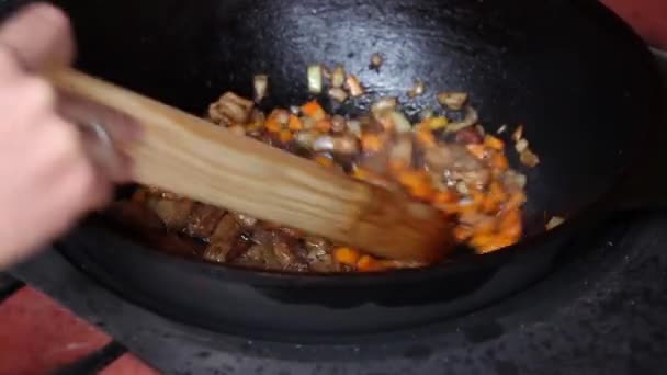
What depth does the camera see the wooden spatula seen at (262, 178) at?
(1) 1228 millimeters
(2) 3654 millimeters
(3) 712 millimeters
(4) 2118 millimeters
3
